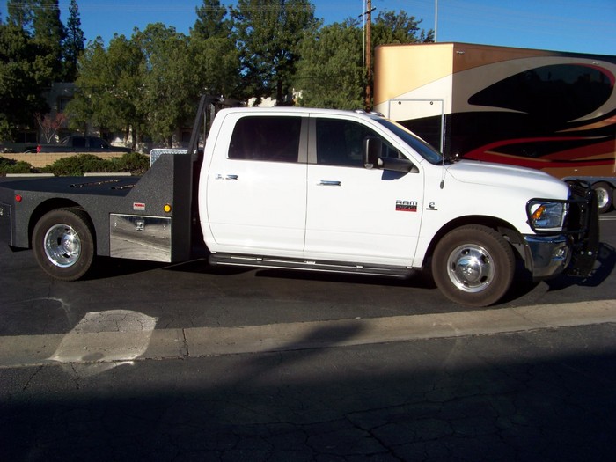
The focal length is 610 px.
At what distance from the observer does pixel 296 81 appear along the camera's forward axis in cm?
3338

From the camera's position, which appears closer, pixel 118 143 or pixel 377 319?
pixel 377 319

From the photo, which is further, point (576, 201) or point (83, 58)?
point (83, 58)

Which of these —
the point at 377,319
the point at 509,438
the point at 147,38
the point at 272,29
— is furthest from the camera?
the point at 272,29

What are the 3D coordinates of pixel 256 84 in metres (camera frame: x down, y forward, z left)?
(-11.06, 46.22, 3.90)

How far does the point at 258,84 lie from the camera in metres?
46.7

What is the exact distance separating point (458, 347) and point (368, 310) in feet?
4.35

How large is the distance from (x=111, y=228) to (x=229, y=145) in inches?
69.7

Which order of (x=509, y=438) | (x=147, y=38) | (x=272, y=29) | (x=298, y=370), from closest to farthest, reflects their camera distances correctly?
(x=509, y=438)
(x=298, y=370)
(x=147, y=38)
(x=272, y=29)

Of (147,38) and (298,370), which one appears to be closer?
(298,370)

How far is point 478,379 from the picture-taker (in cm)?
489

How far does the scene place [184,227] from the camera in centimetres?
713

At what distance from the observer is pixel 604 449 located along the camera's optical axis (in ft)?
12.4

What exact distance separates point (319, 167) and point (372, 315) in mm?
1728

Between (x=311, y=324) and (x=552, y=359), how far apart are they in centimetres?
228

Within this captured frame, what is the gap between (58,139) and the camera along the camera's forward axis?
5000cm

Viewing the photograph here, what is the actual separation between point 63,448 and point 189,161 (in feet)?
13.1

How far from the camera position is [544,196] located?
644 cm

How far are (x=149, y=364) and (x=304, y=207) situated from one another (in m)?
2.52

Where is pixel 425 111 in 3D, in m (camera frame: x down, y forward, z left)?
(-2.73, 13.95, -2.68)

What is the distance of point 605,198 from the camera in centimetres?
1576

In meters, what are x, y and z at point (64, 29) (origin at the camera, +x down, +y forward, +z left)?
(-23.97, 72.62, 28.94)

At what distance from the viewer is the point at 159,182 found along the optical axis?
7074 millimetres
